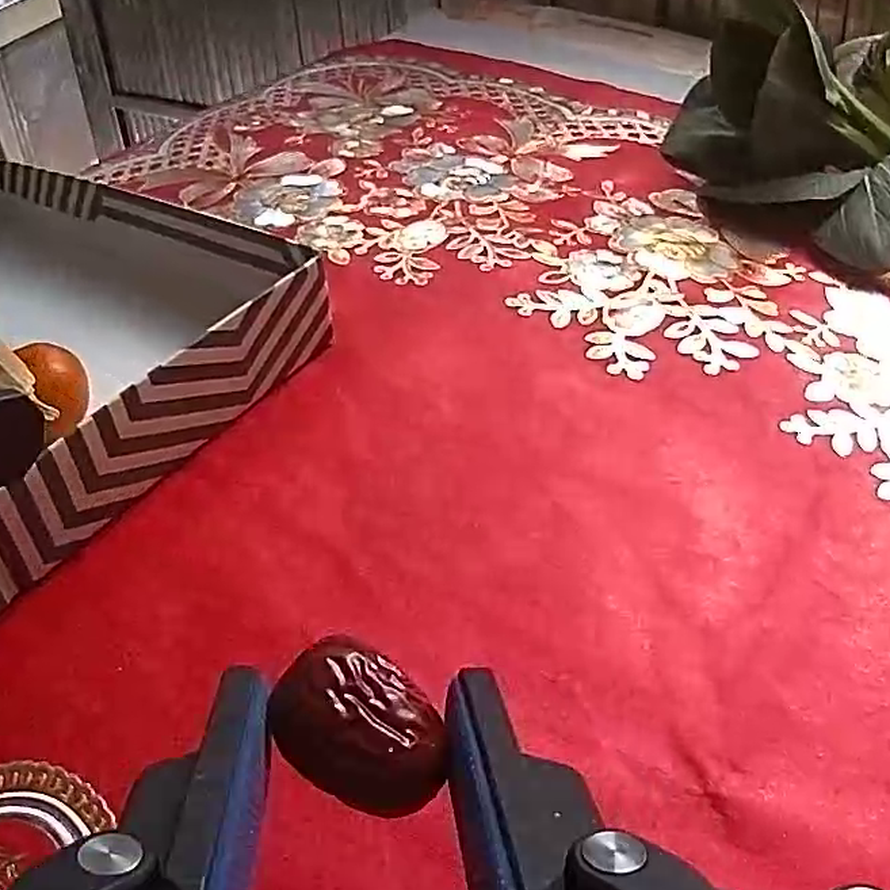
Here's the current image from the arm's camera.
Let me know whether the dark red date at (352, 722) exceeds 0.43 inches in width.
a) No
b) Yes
b
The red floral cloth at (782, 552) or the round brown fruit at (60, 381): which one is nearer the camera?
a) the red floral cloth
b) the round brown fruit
a
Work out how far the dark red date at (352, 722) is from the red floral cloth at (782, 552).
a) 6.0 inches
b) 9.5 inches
a
